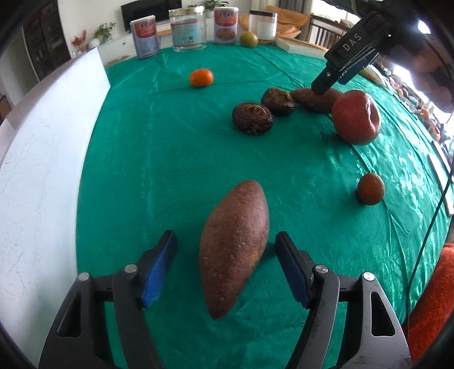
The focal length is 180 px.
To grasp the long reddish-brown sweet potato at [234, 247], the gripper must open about 3.8 cm.
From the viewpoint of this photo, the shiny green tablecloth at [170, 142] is 16.9 cm away.
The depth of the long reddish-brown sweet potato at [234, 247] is 9.0 cm.
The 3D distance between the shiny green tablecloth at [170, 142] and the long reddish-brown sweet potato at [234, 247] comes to 12.7 cm.
